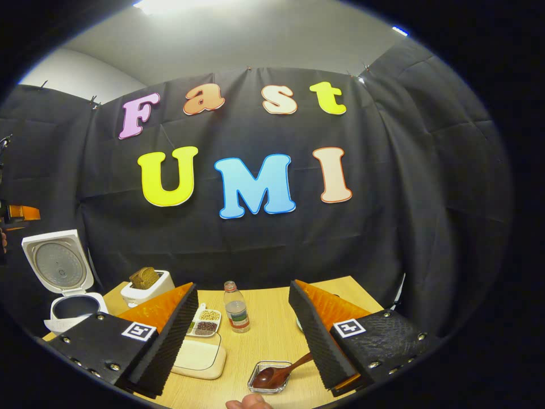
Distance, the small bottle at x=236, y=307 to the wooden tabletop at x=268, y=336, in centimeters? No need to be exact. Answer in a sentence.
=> Measured in 3D, the distance from the small bottle at x=236, y=307 to the wooden tabletop at x=268, y=336 is 16 cm.
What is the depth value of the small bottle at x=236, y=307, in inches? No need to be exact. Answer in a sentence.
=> Along the camera's viewing axis, the small bottle at x=236, y=307 is 16 in out.
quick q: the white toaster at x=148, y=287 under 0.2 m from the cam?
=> Nope.
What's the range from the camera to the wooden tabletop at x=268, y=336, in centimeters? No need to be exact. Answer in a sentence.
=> From where the picture was taken, the wooden tabletop at x=268, y=336 is about 42 cm away.
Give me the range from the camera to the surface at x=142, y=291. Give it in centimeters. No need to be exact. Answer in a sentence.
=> The surface at x=142, y=291 has a depth from the camera of 41 cm.
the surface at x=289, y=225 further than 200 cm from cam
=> Nope.
